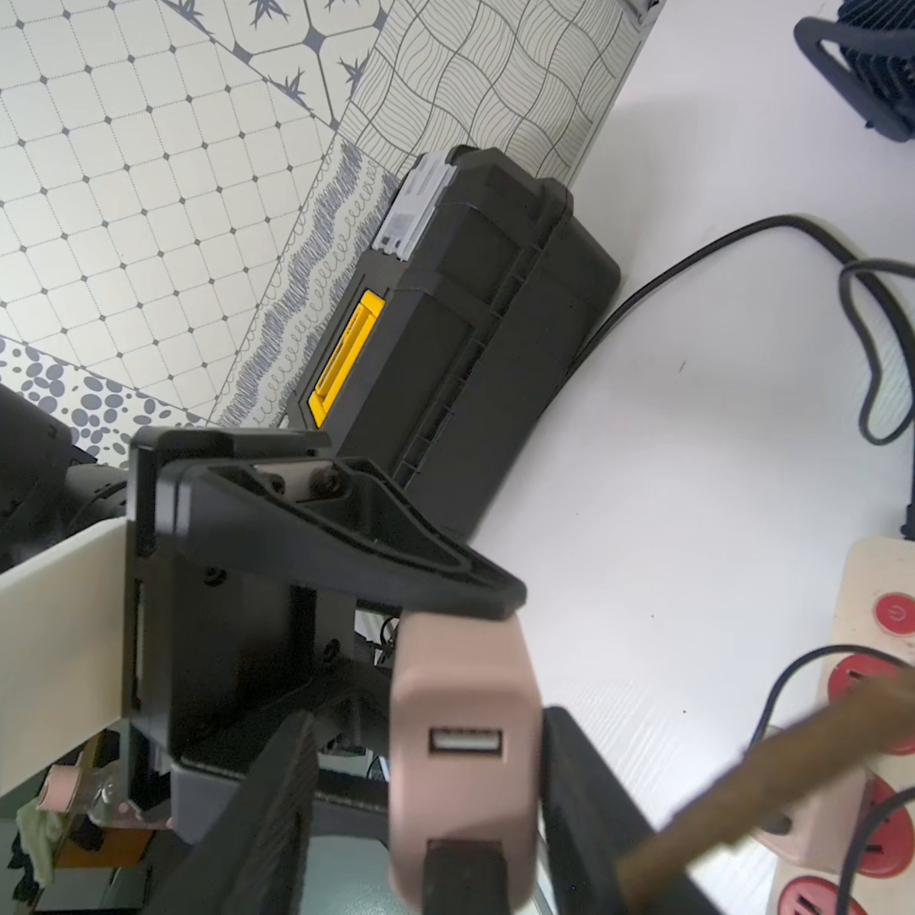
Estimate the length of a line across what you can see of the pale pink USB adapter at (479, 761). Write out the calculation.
Real size ≈ 2.5 cm
Edges: (390, 760), (539, 763)
Apparent size = √((539 - 390)² + (763 - 760)²) = 149 px
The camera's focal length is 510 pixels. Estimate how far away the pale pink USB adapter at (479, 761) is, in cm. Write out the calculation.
Distance from the camera = focal length × real size / apparent size = 510 × 2.5 / 149 = 8.6 cm
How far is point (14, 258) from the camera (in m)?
0.53
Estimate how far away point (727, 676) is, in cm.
29.9
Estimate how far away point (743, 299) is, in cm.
37.3
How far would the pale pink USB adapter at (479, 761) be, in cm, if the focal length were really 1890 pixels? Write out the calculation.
Distance from the camera = focal length × real size / apparent size = 1890 × 2.5 / 149 = 31.7 cm
